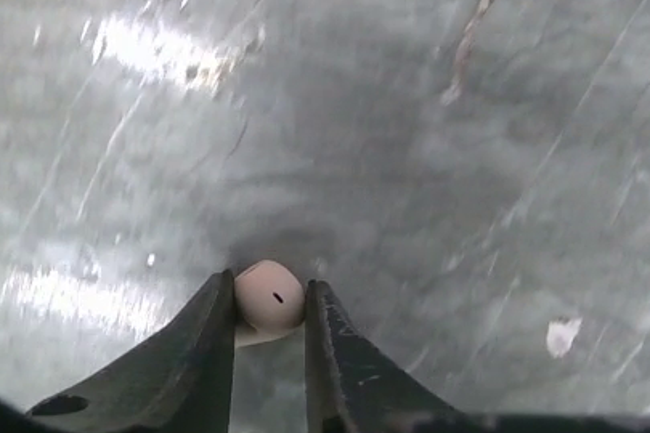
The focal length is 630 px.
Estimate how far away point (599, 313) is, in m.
0.16
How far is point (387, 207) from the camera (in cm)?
15.1
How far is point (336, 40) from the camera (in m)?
0.14
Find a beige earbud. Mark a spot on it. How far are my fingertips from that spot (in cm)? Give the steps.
Where the fingertips would meet: pixel (274, 292), depth ≈ 14.9 cm
Beige earbud: pixel (267, 292), depth ≈ 14.7 cm
Ahead = object depth − fingertip depth = 14.7 − 14.9 = -0.2 cm
Right of the fingertips ≈ -0.2 cm
Down from the fingertips ≈ 0.0 cm
Straight-line distance = √(ahead² + right² + down²) = √((-0.2)² + (-0.2)² + 0.0²) = 0.3 cm
